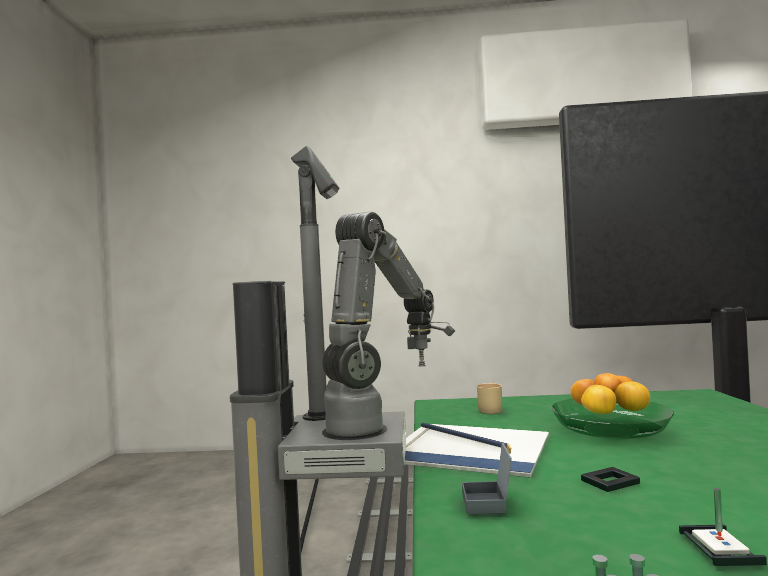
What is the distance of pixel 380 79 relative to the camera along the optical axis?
4051 mm

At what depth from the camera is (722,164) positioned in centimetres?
287.3

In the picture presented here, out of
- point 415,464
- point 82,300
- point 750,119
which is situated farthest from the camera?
point 82,300

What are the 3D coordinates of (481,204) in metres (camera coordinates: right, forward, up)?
(0.763, 4.005, 0.653)

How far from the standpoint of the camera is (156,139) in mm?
4165

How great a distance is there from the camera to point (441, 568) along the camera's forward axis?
2.806ft

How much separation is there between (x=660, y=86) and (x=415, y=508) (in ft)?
12.40

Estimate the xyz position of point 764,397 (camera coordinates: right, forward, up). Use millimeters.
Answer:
(2882, 3879, -829)

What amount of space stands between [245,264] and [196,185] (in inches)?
29.81

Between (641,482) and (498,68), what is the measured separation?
3.34m

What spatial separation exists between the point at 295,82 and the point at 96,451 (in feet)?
10.78

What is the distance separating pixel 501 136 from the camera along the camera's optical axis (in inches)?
157.25

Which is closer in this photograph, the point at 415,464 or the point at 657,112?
the point at 415,464

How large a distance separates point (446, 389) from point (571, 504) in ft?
9.76

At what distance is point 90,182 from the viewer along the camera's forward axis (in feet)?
13.33

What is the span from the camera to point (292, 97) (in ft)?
13.44

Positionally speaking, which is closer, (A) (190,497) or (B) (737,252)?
(B) (737,252)

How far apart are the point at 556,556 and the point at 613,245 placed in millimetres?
2379

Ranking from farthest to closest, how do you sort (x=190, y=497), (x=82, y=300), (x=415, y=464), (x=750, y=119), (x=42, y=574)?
(x=82, y=300), (x=190, y=497), (x=750, y=119), (x=42, y=574), (x=415, y=464)

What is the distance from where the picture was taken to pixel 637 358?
3.94 m

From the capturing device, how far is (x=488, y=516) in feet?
3.40

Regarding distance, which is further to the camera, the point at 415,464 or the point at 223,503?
the point at 223,503

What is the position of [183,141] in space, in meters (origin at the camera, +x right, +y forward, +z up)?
(-1.625, 4.151, 1.188)
